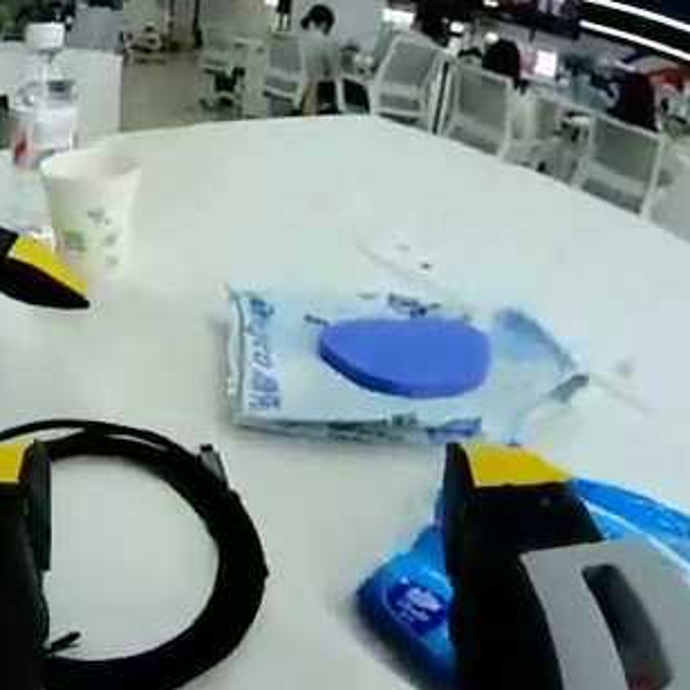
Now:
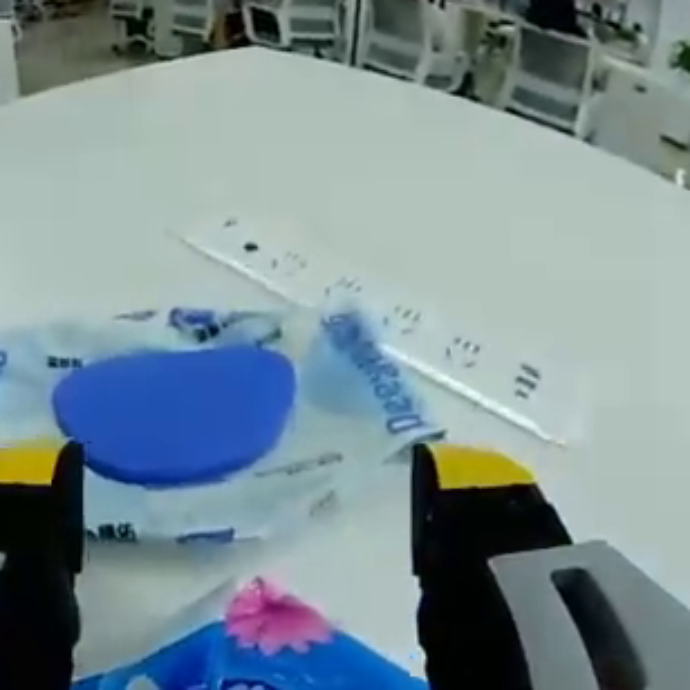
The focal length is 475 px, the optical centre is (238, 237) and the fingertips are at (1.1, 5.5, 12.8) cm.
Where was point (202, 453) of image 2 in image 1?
[441, 379]
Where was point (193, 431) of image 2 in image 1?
[433, 366]
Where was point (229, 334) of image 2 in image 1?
[433, 314]
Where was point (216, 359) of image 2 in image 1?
[433, 326]
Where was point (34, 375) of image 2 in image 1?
[296, 326]
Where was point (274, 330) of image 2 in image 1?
[464, 315]
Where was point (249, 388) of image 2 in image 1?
[463, 345]
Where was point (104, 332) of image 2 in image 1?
[342, 303]
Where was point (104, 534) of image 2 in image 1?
[395, 421]
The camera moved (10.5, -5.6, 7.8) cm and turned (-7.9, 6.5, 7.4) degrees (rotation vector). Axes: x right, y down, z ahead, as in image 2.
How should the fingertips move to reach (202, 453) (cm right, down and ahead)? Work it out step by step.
Match in image 1: (441, 379)
Lens distortion: too large to triangulate
Depth by eye: about 17.1 cm
Right of the camera: about -1.4 cm
Down from the camera: about 8.4 cm
From the fingertips = (right, down, depth) - fingertips = (-1.4, 8.4, 17.1) - (1.1, 5.5, 12.8) = (-2.5, 2.9, 4.3) cm
Would closing now pinch that exact spot? no
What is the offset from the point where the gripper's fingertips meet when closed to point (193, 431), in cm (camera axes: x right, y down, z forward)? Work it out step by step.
Match in image 1: (433, 366)
Lens distortion: too large to triangulate
Depth by eye: about 18.1 cm
Right of the camera: about -1.8 cm
Down from the camera: about 7.9 cm
From the fingertips = (right, down, depth) - fingertips = (-1.8, 7.9, 18.1) - (1.1, 5.5, 12.8) = (-2.9, 2.4, 5.3) cm
Would closing now pinch that exact spot? no
